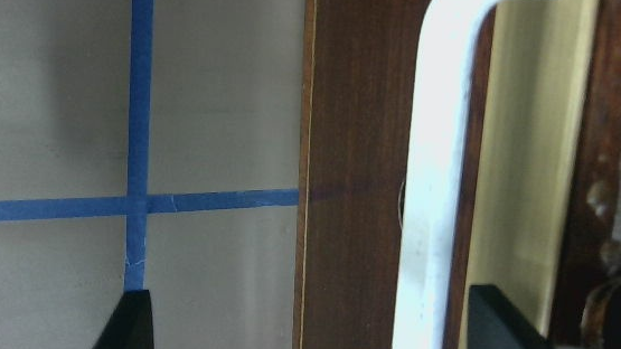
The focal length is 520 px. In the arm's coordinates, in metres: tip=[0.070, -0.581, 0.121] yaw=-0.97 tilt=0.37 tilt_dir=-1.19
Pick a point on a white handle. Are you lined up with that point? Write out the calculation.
White handle: pixel (458, 9)
Where the gripper would land: (208, 181)
Gap right in the image ~ 0.023 m
Gap up in the image ~ 0.086 m
Image right, in the arm's axes = (cos(yaw), sin(yaw)) = (cos(-0.97), sin(-0.97)) = (0.565, -0.825)
Image up, in the arm's axes = (-sin(yaw), cos(yaw)) = (0.825, 0.565)
Move = gap right * image right + gap up * image up = 0.023 * (0.565, -0.825) + 0.086 * (0.825, 0.565) = (0.084, 0.030) m
Goal = tip + move = (0.070, -0.581) + (0.084, 0.030) = (0.154, -0.551) m
Distance to move = sqrt(0.084**2 + 0.030**2) = 0.089 m
Lined up (within 0.02 m)? 0.089 >= 0.02, so no
